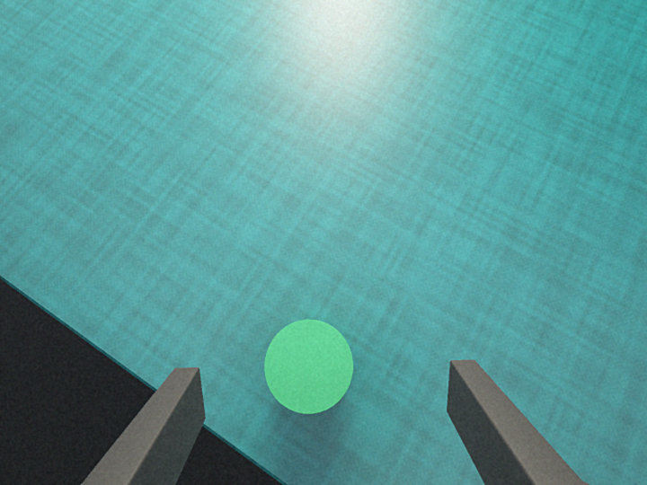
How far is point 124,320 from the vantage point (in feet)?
0.56

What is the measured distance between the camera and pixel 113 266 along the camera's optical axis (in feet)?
0.58

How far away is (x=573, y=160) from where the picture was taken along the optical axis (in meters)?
0.19

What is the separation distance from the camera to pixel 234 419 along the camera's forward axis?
15.6cm

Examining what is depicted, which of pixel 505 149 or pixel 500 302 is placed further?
pixel 505 149

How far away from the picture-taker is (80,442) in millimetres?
490

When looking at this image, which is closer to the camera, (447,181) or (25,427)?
(447,181)

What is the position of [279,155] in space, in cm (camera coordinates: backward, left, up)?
(-19.3, 2.6, 5.1)

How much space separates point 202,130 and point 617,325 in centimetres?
25.0

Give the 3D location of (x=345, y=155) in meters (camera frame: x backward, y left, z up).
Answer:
(-0.192, -0.013, 0.051)

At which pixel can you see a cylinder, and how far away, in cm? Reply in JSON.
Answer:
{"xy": [308, 366], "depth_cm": 12.9}

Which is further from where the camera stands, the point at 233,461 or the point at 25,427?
the point at 233,461

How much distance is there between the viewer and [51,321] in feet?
2.60

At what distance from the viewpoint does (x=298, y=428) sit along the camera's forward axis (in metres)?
0.15

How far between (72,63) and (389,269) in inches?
9.53

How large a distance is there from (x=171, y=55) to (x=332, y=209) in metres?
0.15

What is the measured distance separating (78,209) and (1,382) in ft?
1.78

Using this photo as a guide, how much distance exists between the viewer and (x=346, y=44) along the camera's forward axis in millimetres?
214
